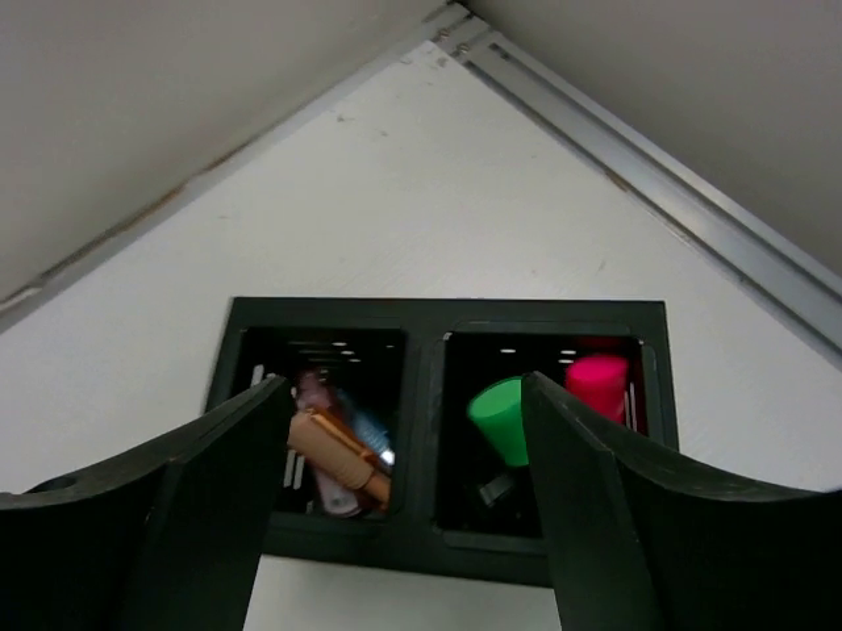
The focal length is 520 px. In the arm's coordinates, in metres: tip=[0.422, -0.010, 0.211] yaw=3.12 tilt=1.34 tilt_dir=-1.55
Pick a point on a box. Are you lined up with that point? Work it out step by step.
Box: pixel (428, 322)
Going straight down, the gripper lands at: (438, 431)
Gap right in the image ≈ -0.003 m
Gap up in the image ≈ 0.044 m
Image right, in the arm's axes = (cos(yaw), sin(yaw)) = (cos(3.12), sin(3.12)) = (-1.000, 0.022)
Image up, in the arm's axes = (-sin(yaw), cos(yaw)) = (-0.022, -1.000)
Move = gap right * image right + gap up * image up = -0.003 * (-1.000, 0.022) + 0.044 * (-0.022, -1.000) = (0.002, -0.044) m
Goal = tip + move = (0.422, -0.010) + (0.002, -0.044) = (0.424, -0.054) m
Length of the move = sqrt(0.002^2 + (-0.044)^2) = 0.044 m
Lined up (within 0.02 m)? 0.044 >= 0.02, so no
